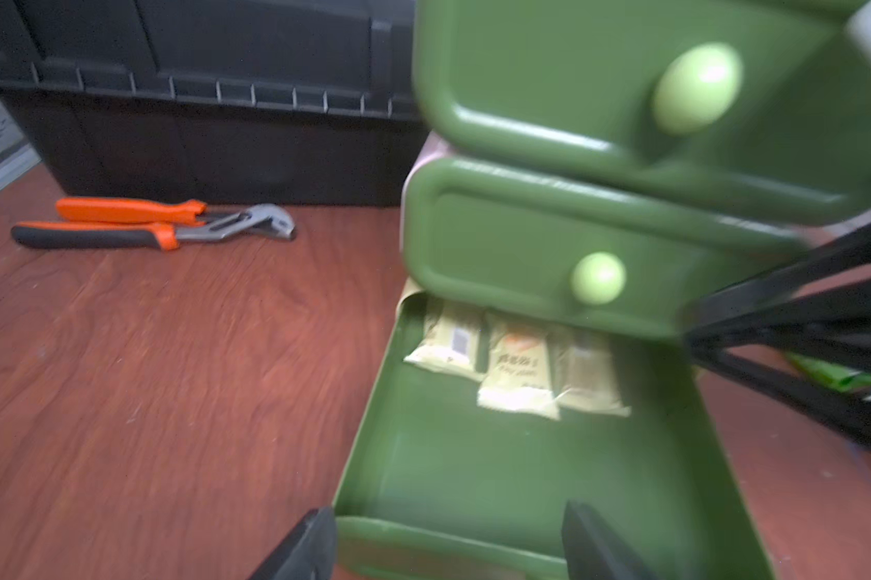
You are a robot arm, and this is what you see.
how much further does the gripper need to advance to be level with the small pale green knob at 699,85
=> 70 mm
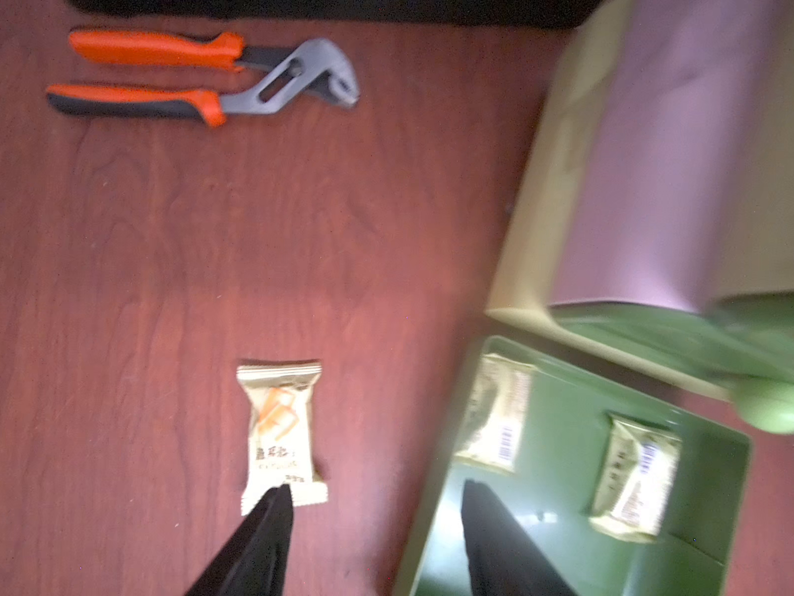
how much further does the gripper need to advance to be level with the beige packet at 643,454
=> 111 mm
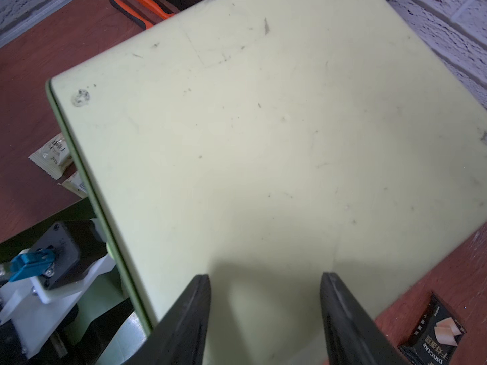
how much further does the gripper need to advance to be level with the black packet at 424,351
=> 91 mm
